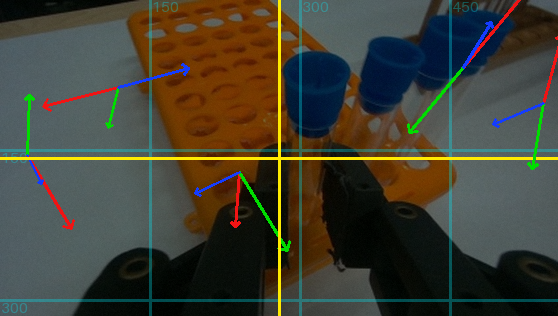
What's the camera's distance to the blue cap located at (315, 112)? 0.064 m.
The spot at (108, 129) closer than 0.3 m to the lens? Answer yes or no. Yes.
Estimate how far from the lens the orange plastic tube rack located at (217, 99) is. 0.173 m.
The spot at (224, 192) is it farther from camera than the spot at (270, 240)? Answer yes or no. Yes.
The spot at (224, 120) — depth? 0.160 m.
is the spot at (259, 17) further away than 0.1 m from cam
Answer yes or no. Yes.
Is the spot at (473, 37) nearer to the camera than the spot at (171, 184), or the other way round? The spot at (473, 37).
